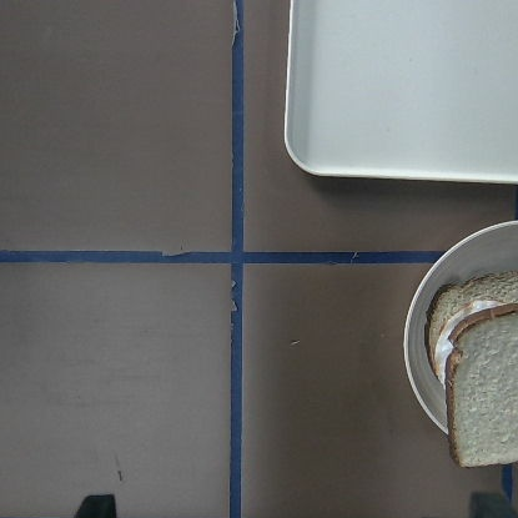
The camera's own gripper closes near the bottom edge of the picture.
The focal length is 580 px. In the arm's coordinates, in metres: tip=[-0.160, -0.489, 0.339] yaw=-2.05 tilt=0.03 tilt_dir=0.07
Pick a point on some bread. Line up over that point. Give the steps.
Bread: pixel (516, 406)
Where the gripper would land: (263, 335)
Gap right in the image ≈ 0.200 m
Gap up in the image ≈ -0.051 m
Image right, in the arm's axes = (cos(yaw), sin(yaw)) = (cos(-2.05), sin(-2.05)) = (-0.461, -0.887)
Image up, in the arm's axes = (-sin(yaw), cos(yaw)) = (0.887, -0.461)
Move = gap right × image right + gap up × image up = 0.200 × (-0.461, -0.887) + (-0.051) × (0.887, -0.461) = (-0.137, -0.154) m
New position = tip + move = (-0.160, -0.489) + (-0.137, -0.154) = (-0.297, -0.643) m
Distance to move = √((-0.137)² + (-0.154)²) = 0.206 m
Lined up to begin with (within 0.02 m)? 0.206 ≥ 0.02, so no
